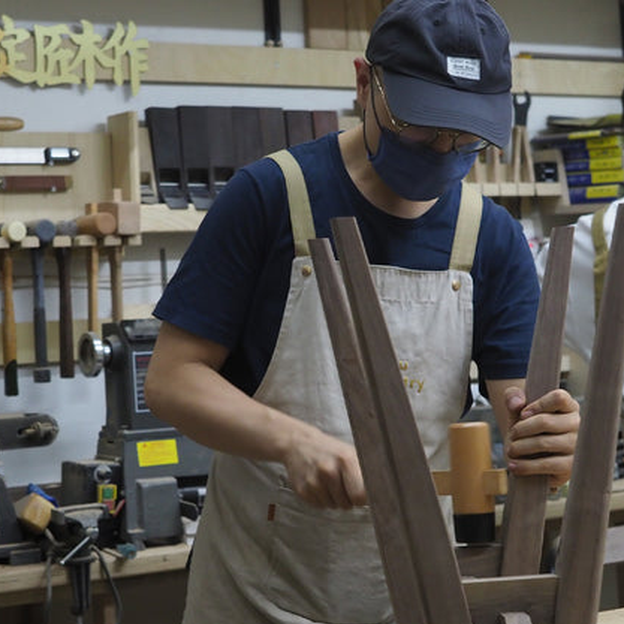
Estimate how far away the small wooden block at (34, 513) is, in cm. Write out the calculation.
Opposite edges: (14, 503), (48, 525)
Real size parallel to the image plane ~ 9.3 cm
Size in pixels = sqrt((48 - 14)**2 + (525 - 503)**2) = 40 px
Focal length ~ 1200 px
Distance = focal length * real size / size in pixels = 1200 * 9.3 / 40 = 279.0 cm
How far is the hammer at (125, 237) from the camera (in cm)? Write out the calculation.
Opposite edges: (101, 201), (121, 319)
Real size parallel to the image plane ~ 34.0 cm
Size in pixels = sqrt((121 - 101)**2 + (319 - 201)**2) = 120 px
Distance = focal length * real size / size in pixels = 1200 * 34.0 / 120 = 340.0 cm
